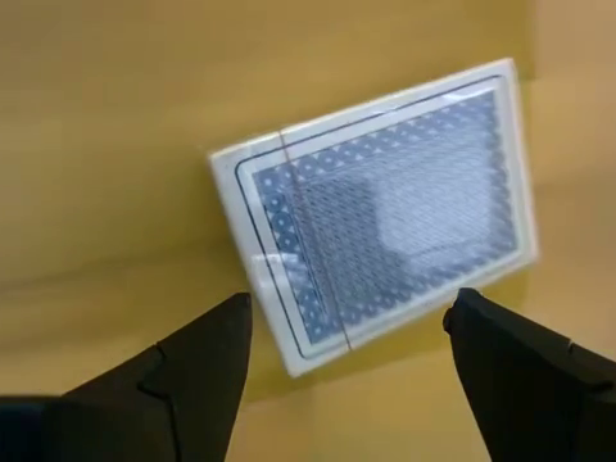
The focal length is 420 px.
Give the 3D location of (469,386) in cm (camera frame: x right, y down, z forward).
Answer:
(3.6, 3.5, 9.2)

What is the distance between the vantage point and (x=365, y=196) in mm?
122

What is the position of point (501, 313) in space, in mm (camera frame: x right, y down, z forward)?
(41, 18, 88)

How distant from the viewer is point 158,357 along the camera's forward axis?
0.070 metres

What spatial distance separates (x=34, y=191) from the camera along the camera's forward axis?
4.21 inches

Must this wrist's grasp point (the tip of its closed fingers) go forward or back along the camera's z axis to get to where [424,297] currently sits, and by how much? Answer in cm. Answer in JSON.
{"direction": "forward", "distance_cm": 2.5}

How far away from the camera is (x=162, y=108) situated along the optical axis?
4.40 inches

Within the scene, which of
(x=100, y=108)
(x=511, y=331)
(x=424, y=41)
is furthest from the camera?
(x=424, y=41)

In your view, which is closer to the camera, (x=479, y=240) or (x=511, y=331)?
(x=511, y=331)

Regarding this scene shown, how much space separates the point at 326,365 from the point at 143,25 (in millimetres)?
116

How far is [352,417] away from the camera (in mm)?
149

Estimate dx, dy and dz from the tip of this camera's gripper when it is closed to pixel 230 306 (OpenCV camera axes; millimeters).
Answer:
(-29, -3, -14)

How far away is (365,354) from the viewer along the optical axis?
0.146 m

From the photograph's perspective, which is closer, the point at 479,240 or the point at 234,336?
the point at 234,336

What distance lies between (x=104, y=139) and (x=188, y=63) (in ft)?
0.098

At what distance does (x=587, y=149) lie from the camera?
0.512 feet

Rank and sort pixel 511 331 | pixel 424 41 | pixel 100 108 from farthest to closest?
pixel 424 41, pixel 100 108, pixel 511 331

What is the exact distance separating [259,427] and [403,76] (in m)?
0.124

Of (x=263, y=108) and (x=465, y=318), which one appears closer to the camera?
(x=465, y=318)

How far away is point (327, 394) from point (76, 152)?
10.9 centimetres

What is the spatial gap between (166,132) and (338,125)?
4.7 cm

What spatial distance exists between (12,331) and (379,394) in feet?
0.386

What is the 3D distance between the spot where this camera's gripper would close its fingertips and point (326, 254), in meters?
0.019

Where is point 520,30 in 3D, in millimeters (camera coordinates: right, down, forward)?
(71, -67, 138)

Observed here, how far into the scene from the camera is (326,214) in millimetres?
119

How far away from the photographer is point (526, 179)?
142mm

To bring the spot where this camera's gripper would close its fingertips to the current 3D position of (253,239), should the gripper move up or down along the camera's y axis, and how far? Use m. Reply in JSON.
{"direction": "up", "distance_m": 0.018}
